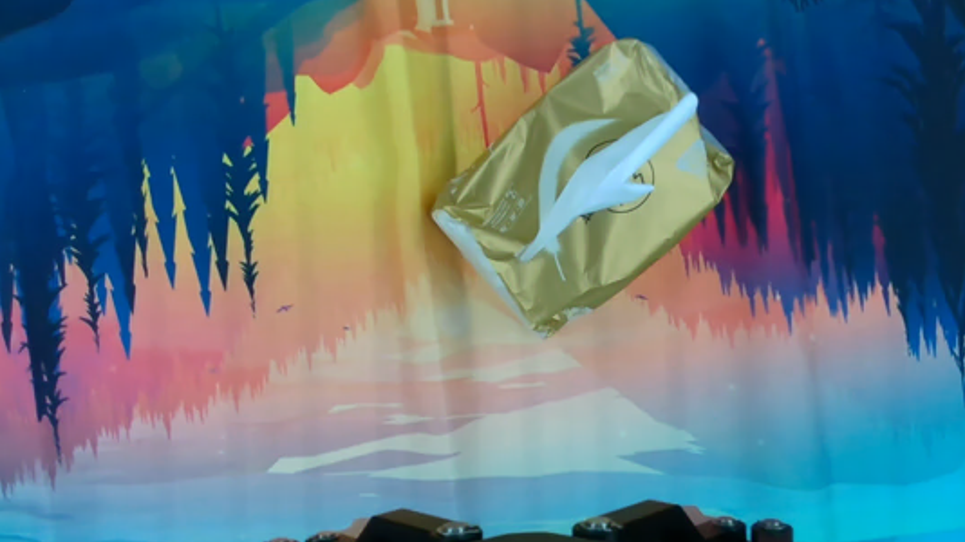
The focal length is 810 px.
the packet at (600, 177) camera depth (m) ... 0.355
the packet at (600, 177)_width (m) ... 0.128
